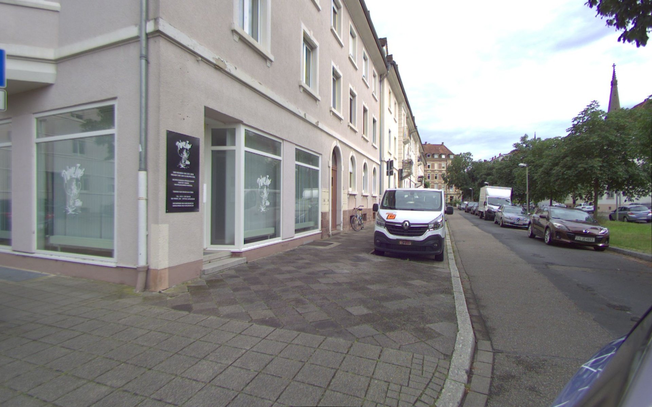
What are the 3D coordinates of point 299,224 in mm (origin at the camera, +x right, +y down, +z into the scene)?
(-716, 751, 10600)

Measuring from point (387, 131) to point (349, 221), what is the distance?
36.3ft

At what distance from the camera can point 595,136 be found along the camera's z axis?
68.5 feet

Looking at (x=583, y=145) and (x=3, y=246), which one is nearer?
(x=3, y=246)

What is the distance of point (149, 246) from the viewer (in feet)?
17.1

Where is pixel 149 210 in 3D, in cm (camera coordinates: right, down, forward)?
(-266, 16, 521)

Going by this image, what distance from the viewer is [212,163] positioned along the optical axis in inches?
329

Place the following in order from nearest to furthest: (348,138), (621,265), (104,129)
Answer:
(104,129) → (621,265) → (348,138)

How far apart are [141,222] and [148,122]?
1498 millimetres

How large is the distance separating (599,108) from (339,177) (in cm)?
1966

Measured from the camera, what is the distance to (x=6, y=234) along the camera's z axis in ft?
24.0

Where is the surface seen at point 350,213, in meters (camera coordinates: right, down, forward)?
(1.37, 0.63, 15.71)

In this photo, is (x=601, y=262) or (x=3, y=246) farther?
(x=601, y=262)

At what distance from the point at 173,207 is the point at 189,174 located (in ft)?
2.12

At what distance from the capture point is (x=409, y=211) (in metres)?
8.94

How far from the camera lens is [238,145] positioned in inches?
288

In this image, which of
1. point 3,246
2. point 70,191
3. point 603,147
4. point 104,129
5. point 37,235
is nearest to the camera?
point 104,129

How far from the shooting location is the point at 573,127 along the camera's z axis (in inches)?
896

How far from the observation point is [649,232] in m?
15.1

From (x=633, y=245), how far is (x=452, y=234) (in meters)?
6.53

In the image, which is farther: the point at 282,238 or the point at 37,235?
the point at 282,238

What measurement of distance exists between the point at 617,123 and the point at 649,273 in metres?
19.6

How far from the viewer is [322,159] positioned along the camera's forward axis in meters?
12.0
